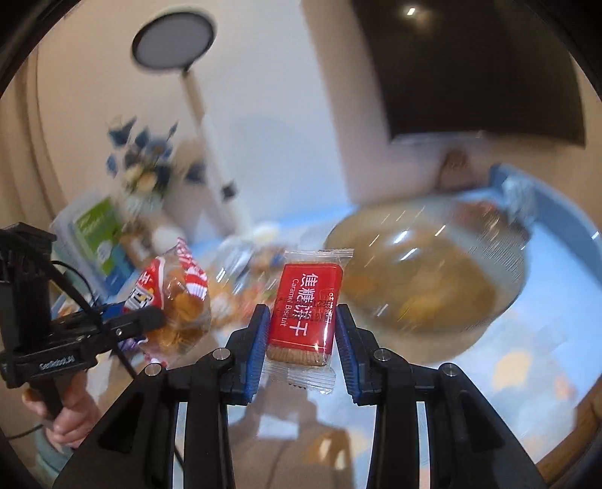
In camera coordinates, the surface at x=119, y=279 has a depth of 54.3 centimeters.
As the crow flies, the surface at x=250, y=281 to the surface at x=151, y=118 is 47.2 centimeters.
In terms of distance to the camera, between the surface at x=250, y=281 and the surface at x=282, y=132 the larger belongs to the surface at x=282, y=132.
